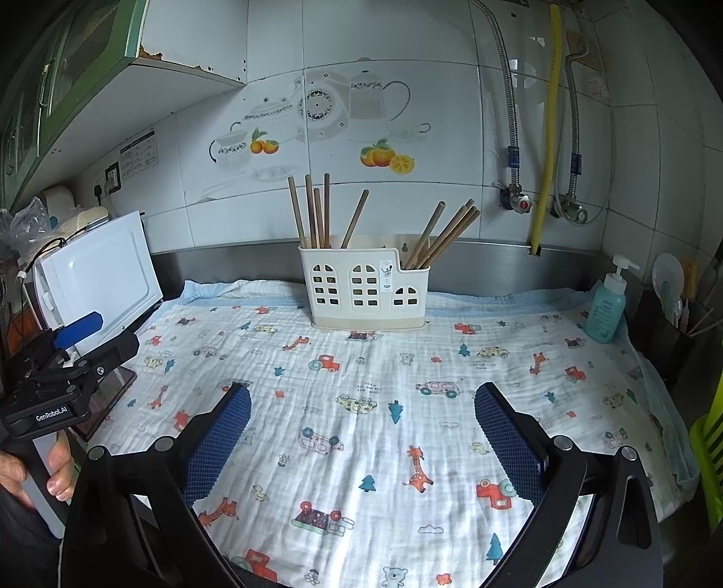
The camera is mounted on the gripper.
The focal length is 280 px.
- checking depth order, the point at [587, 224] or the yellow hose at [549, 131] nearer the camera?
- I'd say the yellow hose at [549, 131].
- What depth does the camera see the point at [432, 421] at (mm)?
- Approximately 293 mm.
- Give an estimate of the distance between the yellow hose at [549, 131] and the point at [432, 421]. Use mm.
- I'd say 510 mm.
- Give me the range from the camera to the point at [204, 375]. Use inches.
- 14.5 in.
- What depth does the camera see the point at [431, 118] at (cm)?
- It's about 40.8 cm away.
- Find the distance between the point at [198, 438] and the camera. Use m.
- About 0.070 m from the camera.
